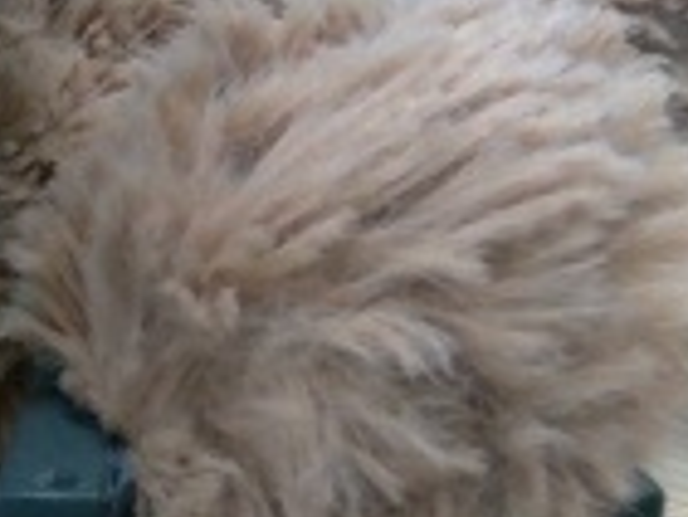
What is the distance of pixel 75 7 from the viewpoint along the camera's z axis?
0.12 meters

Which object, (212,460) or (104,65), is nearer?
(212,460)

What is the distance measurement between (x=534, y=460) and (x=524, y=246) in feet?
0.05

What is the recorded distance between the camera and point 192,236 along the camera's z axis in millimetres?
83

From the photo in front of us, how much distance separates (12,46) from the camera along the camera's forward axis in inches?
4.35

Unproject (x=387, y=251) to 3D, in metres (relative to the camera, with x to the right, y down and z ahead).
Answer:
(0.003, 0.000, 0.082)

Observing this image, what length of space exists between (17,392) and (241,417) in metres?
0.03

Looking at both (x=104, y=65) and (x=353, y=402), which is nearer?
(x=353, y=402)

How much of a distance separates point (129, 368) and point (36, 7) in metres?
0.06

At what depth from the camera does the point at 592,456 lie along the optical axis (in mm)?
80

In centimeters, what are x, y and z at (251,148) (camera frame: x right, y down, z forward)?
(-0.8, -0.9, 8.7)

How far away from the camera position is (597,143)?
0.09 meters

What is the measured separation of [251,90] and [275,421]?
29 mm

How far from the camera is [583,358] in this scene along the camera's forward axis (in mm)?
81

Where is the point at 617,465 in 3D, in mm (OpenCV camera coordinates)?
(20, 15, 80)

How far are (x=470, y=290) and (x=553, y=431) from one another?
0.039 feet

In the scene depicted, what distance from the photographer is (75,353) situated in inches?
3.30

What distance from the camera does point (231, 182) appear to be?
0.09m

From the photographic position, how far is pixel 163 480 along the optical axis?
0.08 metres
